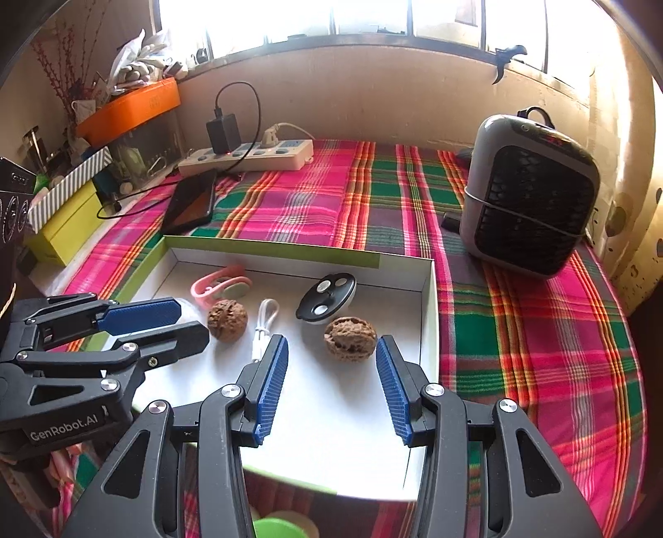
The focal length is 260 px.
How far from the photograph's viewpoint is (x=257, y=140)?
1.571 feet

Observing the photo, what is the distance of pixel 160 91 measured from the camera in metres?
0.331

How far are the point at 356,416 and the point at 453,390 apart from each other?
0.207ft

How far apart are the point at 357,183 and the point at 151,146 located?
473 millimetres

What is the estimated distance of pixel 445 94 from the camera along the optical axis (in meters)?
0.336

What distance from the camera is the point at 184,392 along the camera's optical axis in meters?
0.143

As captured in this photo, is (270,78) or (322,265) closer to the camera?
(322,265)

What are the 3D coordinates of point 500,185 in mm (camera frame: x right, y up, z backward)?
(125, 68, -147)

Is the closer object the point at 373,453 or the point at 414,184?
the point at 373,453

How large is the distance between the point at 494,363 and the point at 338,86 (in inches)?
19.19

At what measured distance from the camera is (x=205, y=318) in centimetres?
17.3

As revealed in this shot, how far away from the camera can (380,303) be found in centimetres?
18.3

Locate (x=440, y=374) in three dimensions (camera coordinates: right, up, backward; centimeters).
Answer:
(7.1, -6.2, -14.4)

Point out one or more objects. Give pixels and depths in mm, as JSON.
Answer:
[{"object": "plaid cloth", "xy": [518, 331], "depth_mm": 155}]

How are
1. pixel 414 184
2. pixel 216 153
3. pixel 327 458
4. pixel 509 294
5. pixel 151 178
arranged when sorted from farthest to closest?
1. pixel 151 178
2. pixel 216 153
3. pixel 414 184
4. pixel 509 294
5. pixel 327 458

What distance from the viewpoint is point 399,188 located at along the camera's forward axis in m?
0.300

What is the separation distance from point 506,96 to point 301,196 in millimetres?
427

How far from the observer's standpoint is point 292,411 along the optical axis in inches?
5.37
